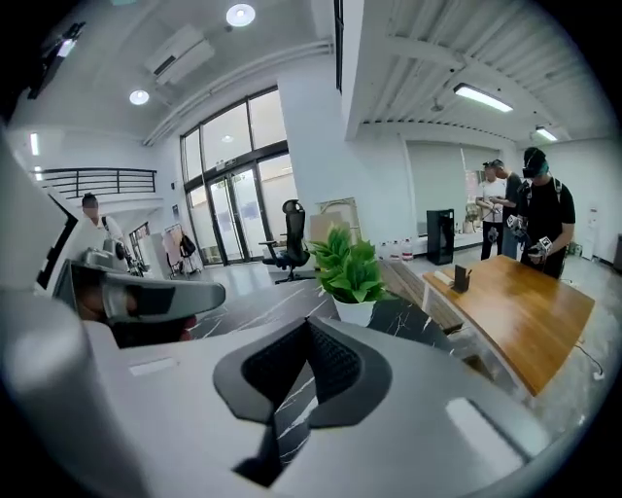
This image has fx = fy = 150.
(1) what is distance of point (417, 172) to the camera
No need to be exact. Reply in plain English.
Solution: 2.5 m or so.
(2) what is distance of point (273, 224) to the camera
No need to be exact. Reply in plain English.
Solution: 3.6 m or so.
(3) what is distance of point (279, 129) to the camera
No need to be exact. Reply in plain English.
Solution: 3.0 m or so.
